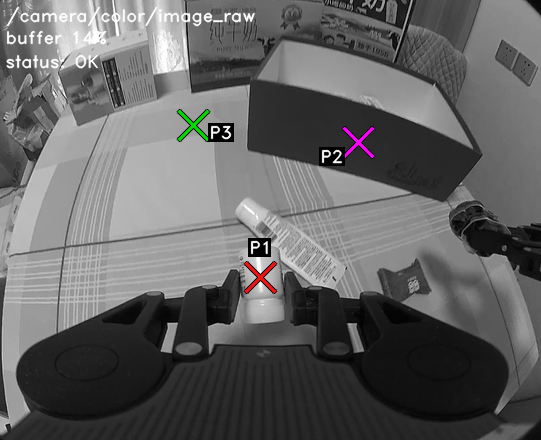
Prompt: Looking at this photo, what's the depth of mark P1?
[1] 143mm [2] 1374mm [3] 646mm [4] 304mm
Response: 1

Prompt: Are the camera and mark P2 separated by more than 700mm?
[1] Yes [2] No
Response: 2

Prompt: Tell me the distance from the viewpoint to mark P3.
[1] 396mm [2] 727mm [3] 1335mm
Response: 1

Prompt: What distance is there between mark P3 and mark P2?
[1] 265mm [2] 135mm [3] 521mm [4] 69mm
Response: 1

